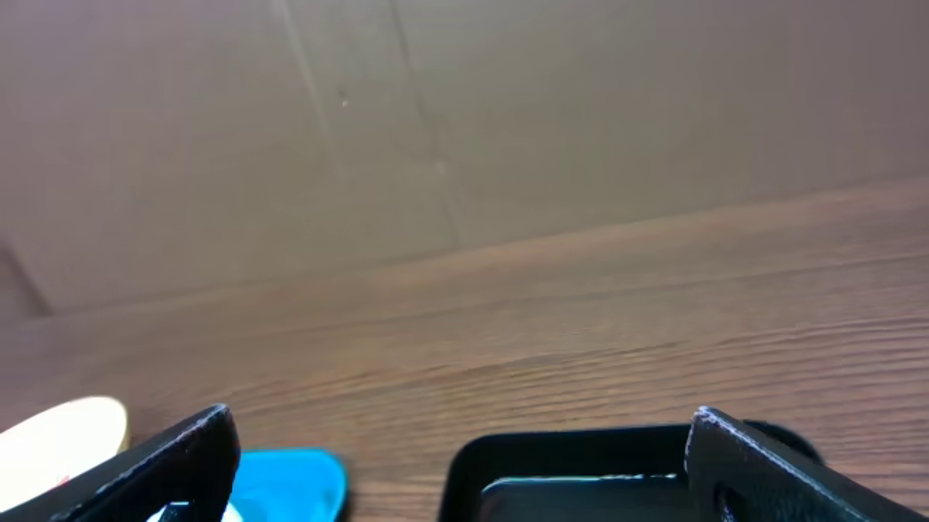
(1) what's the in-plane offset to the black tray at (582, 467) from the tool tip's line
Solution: To point right at the black tray at (582, 467), I need to shift 7.3 centimeters right and 16.1 centimeters down.
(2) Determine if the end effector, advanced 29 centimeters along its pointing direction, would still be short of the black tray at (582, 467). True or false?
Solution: false
